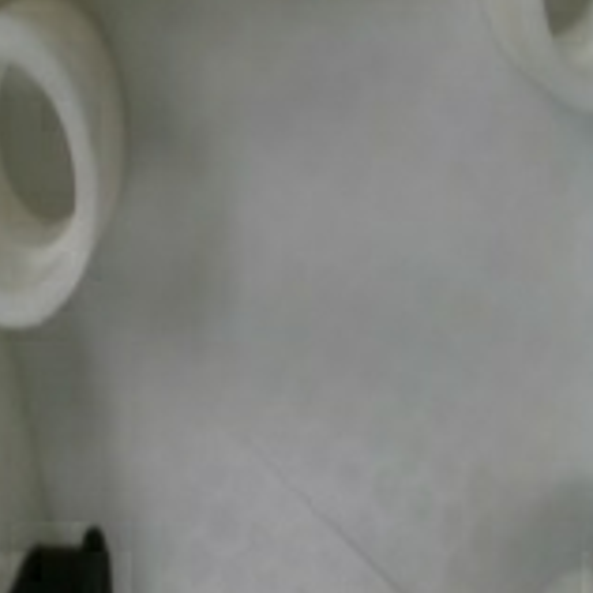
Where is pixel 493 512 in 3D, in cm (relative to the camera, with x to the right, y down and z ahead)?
(5.4, 3.3, 16.2)

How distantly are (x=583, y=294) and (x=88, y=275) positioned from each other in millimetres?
123

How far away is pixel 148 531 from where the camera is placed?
0.513 feet

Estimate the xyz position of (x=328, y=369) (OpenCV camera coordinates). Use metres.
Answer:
(0.008, 0.010, 0.151)

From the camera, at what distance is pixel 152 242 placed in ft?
0.463

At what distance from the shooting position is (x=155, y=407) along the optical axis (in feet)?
0.491

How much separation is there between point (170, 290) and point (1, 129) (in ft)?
0.134

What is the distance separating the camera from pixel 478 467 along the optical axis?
159 millimetres

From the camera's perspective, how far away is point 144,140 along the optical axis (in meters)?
0.136

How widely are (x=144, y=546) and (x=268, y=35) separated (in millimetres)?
81

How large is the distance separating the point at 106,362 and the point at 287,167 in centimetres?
5.1

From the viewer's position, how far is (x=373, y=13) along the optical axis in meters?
0.133

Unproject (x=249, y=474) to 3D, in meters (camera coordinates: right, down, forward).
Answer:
(-0.012, 0.026, 0.155)

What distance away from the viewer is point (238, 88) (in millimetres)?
135

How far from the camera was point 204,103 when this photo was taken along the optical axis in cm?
13.5

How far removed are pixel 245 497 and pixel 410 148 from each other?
0.066 meters

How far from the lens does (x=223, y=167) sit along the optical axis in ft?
0.455
